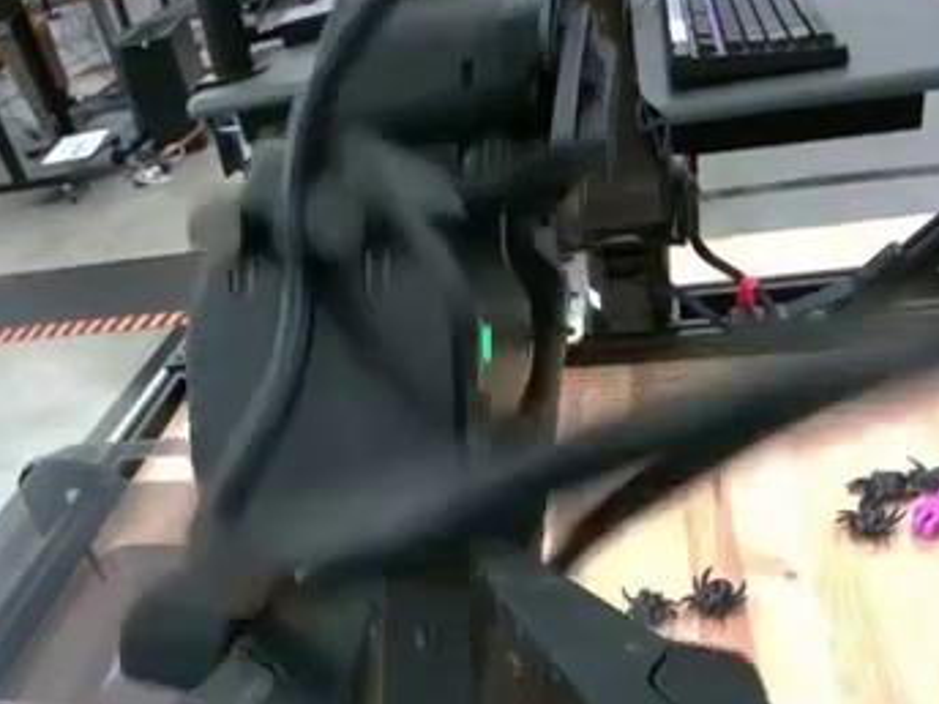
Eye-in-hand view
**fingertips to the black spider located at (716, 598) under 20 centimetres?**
nope

